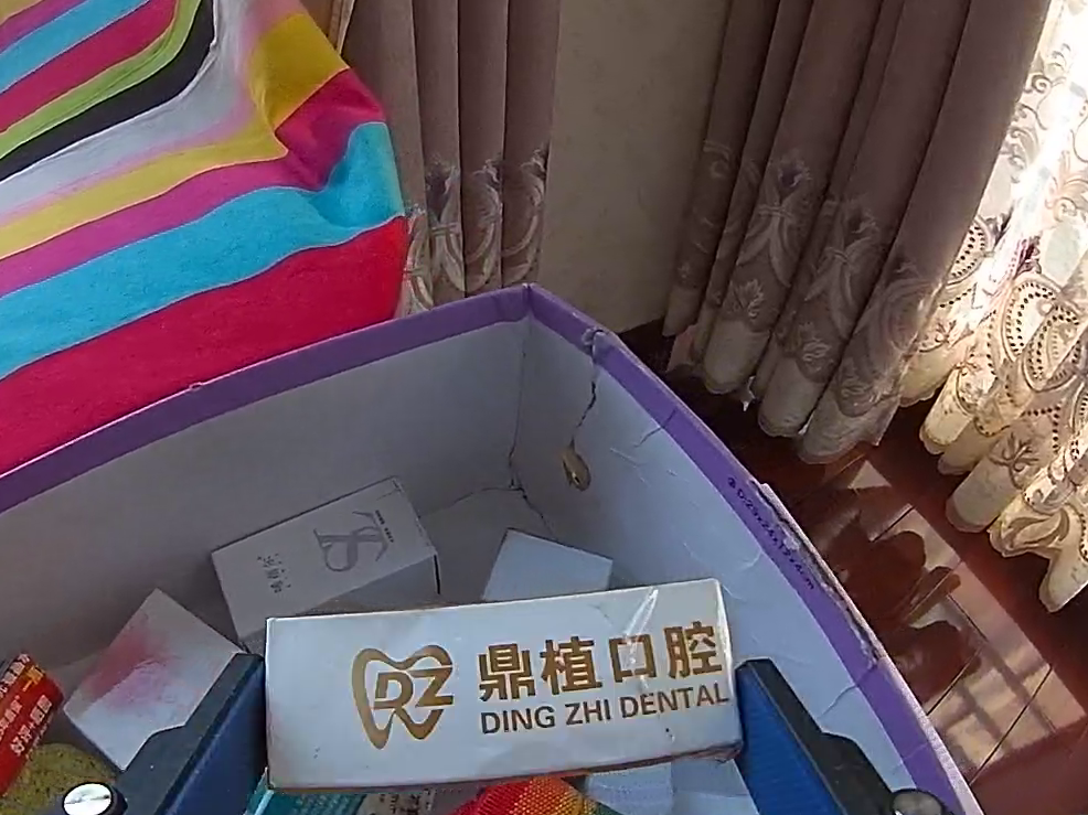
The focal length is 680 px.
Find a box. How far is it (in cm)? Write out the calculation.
Location: (361, 551)
Edge pixels: (226, 605), (425, 534)
Apparent span = √((425 − 226)² + (605 − 534)²) = 211 px
True span ≈ 8.2 cm
Distance = focal length × true span ÷ apparent span = 680 × 8.2 ÷ 211 = 26.4 cm
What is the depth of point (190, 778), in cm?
7.8
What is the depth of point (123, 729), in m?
0.20
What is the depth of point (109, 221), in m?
0.28
